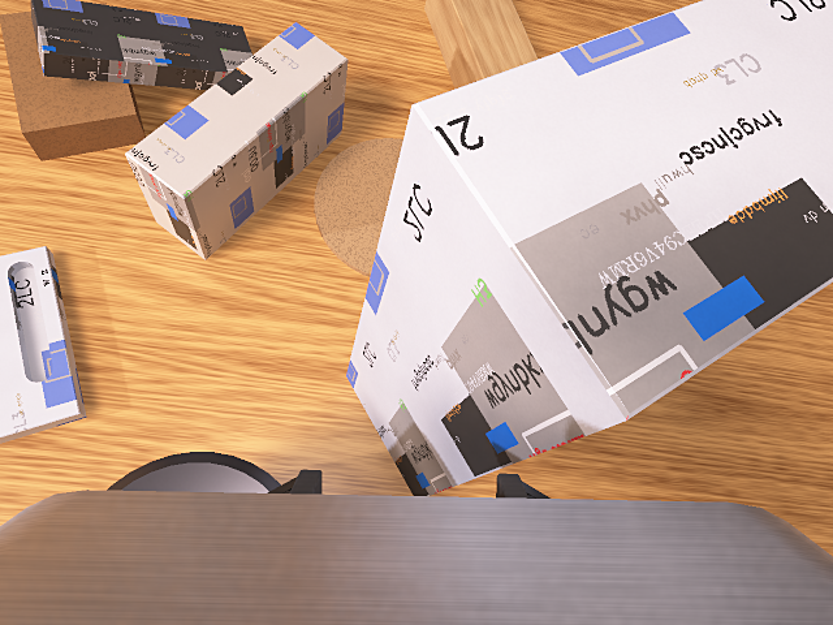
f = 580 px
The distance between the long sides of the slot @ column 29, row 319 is 12 mm.
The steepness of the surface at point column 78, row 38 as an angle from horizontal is 20°.
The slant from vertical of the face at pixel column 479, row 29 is 90°.
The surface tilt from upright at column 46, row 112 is 90°.
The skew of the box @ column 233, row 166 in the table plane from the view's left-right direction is 54°.
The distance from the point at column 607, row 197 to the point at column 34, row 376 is 287 mm.
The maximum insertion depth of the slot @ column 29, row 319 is 7 mm.
